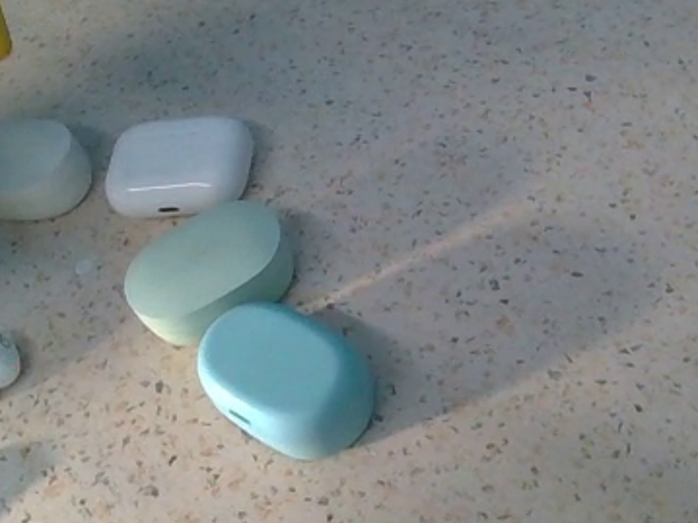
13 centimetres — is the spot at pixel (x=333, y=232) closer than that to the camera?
nope
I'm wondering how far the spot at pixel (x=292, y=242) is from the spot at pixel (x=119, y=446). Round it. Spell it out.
ten centimetres
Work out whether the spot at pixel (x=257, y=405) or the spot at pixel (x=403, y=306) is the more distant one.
the spot at pixel (x=403, y=306)
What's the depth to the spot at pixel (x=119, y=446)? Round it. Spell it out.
twenty-six centimetres
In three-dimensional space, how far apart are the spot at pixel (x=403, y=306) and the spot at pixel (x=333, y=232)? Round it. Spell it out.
five centimetres
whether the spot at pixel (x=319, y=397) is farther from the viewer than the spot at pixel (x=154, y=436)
nope
